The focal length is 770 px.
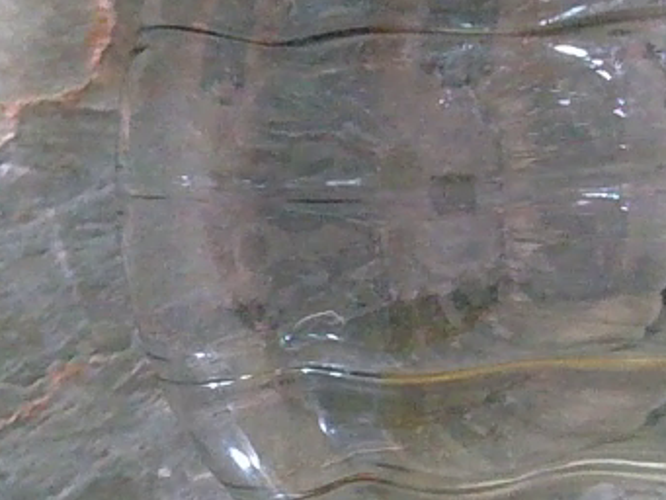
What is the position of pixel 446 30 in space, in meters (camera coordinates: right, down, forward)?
(0.021, -0.041, 0.146)

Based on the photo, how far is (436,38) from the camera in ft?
0.475

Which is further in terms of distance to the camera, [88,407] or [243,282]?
[243,282]

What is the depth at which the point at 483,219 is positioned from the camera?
0.153 metres

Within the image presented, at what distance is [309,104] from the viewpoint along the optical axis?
0.125 m

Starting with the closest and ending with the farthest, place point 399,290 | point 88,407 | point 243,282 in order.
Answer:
1. point 88,407
2. point 243,282
3. point 399,290

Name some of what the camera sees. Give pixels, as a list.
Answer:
- ribbed glass (409, 184)

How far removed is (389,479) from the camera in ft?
0.443

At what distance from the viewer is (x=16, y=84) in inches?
3.63

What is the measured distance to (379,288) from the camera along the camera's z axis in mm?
135

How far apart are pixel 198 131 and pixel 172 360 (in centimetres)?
3.3

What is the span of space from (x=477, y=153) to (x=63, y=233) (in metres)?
0.085

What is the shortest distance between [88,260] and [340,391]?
0.051 meters

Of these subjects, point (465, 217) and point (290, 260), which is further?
point (465, 217)

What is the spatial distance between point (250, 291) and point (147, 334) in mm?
21

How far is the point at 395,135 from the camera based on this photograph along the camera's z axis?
0.137m

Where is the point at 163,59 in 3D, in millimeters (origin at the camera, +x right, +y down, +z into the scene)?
(-23, -26, 106)

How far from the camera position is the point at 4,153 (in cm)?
9.1
